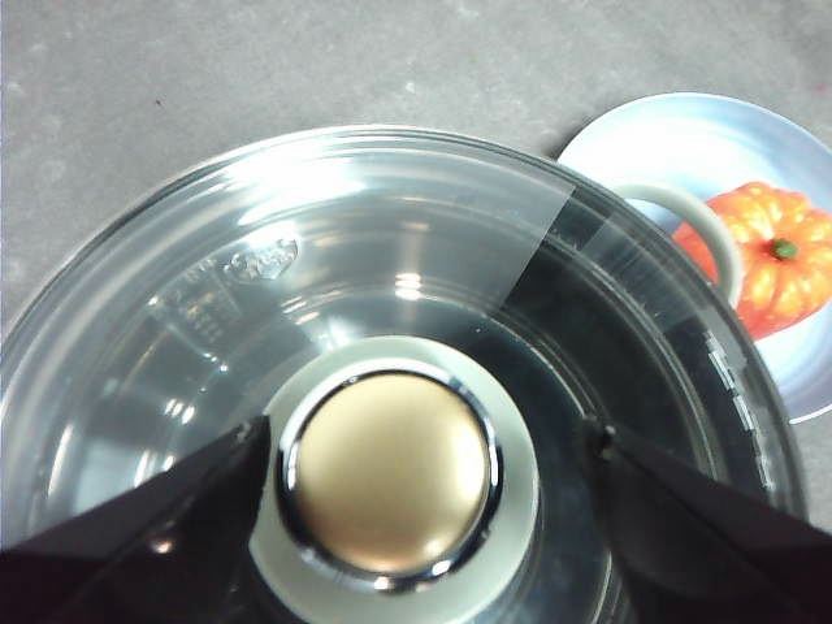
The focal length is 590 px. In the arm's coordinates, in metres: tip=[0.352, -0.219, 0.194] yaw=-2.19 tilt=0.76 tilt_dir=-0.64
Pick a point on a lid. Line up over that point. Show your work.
Lid: pixel (313, 267)
Where the gripper would land: (425, 432)
Error right in the picture ~ -0.040 m
Error up in the picture ~ 0.073 m
Picture right, in the arm's axes = (cos(yaw), sin(yaw)) = (cos(-2.19), sin(-2.19)) = (-0.580, -0.814)
Picture up, in the arm's axes = (-sin(yaw), cos(yaw)) = (0.814, -0.580)
Move = error right * picture right + error up * picture up = -0.040 * (-0.580, -0.814) + 0.073 * (0.814, -0.580) = (0.083, -0.010) m
Target = tip + move = (0.352, -0.219) + (0.083, -0.010) = (0.435, -0.229) m
Length of the move = sqrt(0.083**2 + (-0.010)**2) = 0.084 m
Lined up already (within 0.02 m)? 0.084 >= 0.02, so no
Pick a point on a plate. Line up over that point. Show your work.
Plate: pixel (703, 143)
Where the gripper would land: (425, 432)
Error right in the picture ~ 0.179 m
Error up in the picture ~ 0.219 m
Picture right, in the arm's axes = (cos(yaw), sin(yaw)) = (cos(-2.19), sin(-2.19)) = (-0.580, -0.814)
Picture up, in the arm's axes = (-sin(yaw), cos(yaw)) = (0.814, -0.580)
Move = error right * picture right + error up * picture up = 0.179 * (-0.580, -0.814) + 0.219 * (0.814, -0.580) = (0.074, -0.273) m
Target = tip + move = (0.352, -0.219) + (0.074, -0.273) = (0.426, -0.492) m
Length of the move = sqrt(0.074**2 + (-0.273)**2) = 0.283 m
Lined up already (within 0.02 m)? 0.283 >= 0.02, so no
